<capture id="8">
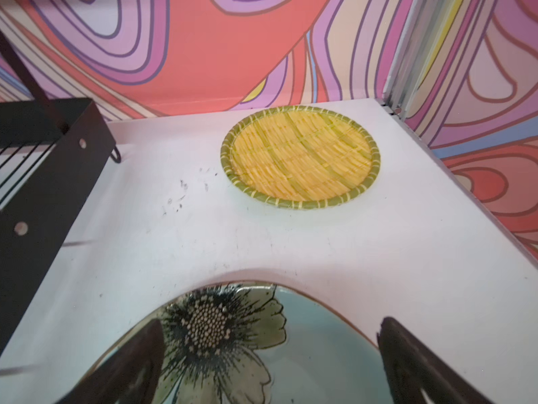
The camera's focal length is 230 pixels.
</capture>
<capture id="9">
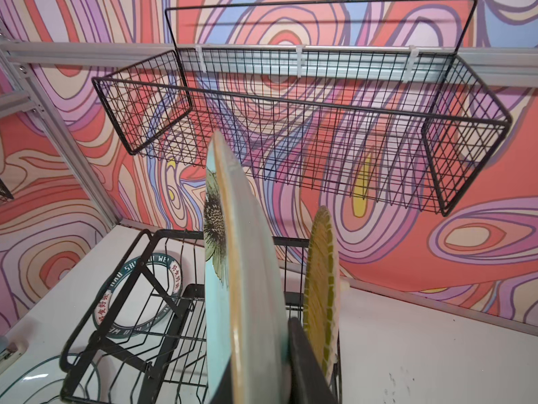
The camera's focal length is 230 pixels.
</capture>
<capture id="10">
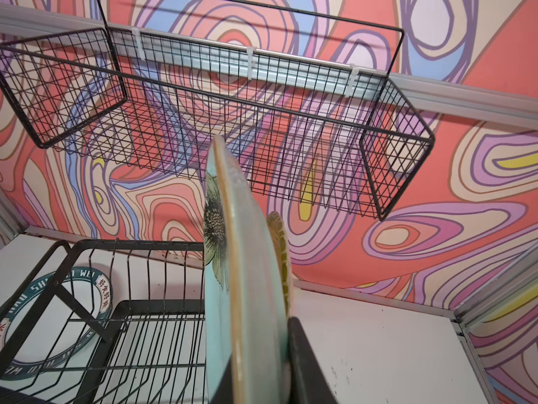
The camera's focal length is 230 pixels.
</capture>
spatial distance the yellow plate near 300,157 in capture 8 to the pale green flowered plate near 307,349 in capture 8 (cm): 19.4
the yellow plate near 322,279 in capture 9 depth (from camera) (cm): 17.5
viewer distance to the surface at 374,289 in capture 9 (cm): 54.7
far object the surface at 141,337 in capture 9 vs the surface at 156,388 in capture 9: surface at 141,337 in capture 9
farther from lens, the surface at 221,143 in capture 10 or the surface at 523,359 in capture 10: surface at 523,359 in capture 10
